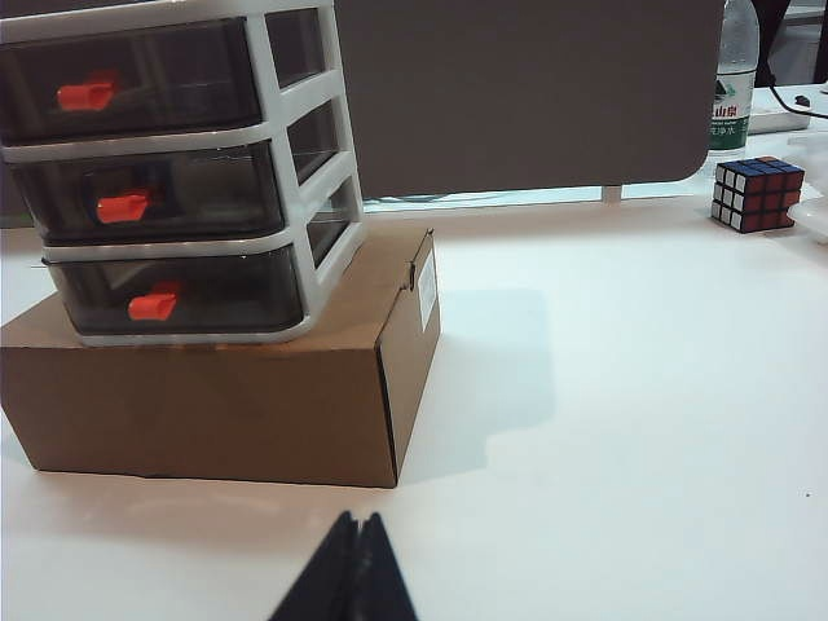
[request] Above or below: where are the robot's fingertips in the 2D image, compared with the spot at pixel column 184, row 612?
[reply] above
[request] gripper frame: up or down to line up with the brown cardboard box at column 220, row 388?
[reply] down
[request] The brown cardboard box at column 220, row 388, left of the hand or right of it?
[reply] left
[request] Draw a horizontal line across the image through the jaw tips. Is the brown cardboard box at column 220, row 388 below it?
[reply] no
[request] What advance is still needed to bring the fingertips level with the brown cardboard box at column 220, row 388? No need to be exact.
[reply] approximately 18 cm
